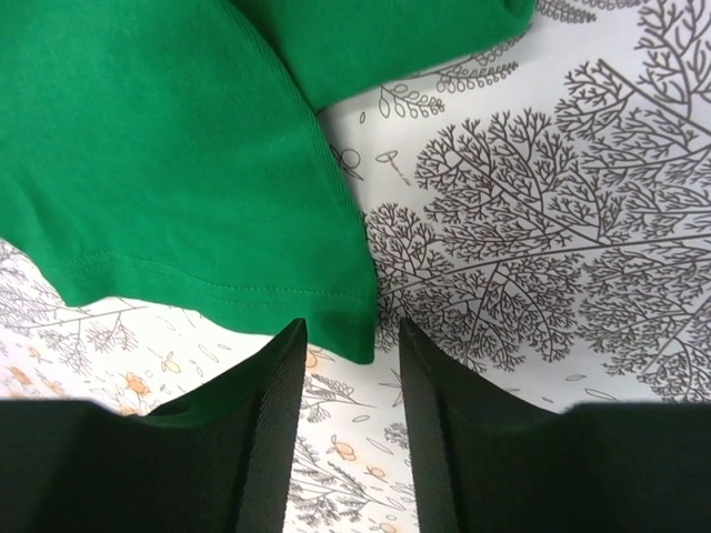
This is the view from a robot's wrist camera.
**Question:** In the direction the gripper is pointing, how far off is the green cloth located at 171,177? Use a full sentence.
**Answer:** Only counting the approach direction, the green cloth located at 171,177 is forward of the fingertip plane by 1.2 inches.

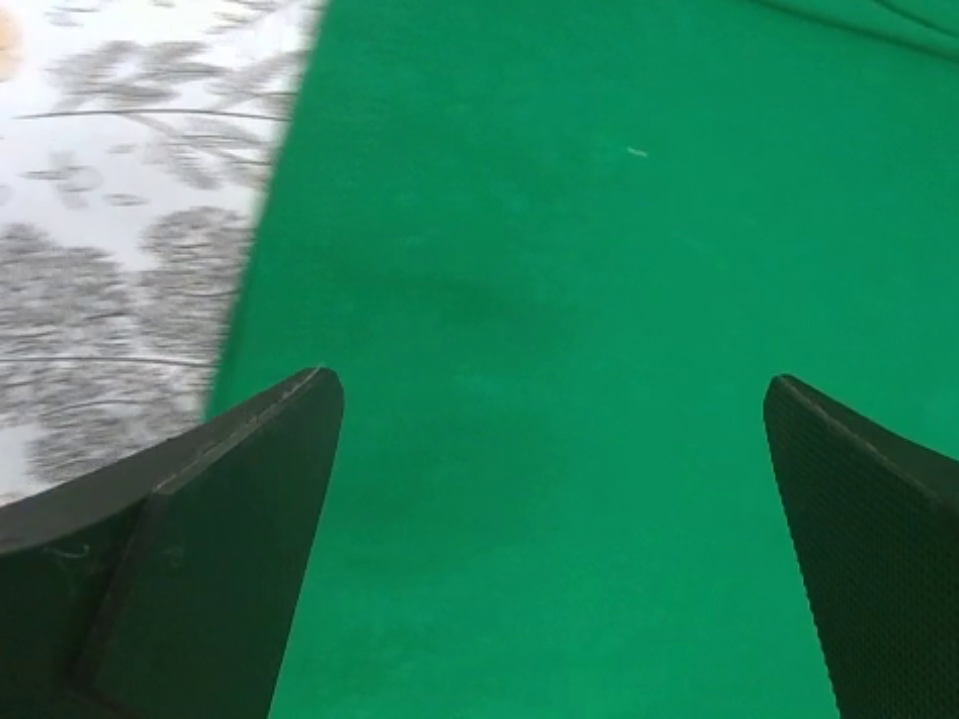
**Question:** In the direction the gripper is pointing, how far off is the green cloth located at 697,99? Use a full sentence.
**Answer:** Only counting the approach direction, the green cloth located at 697,99 is forward of the fingertip plane by 3.8 inches.

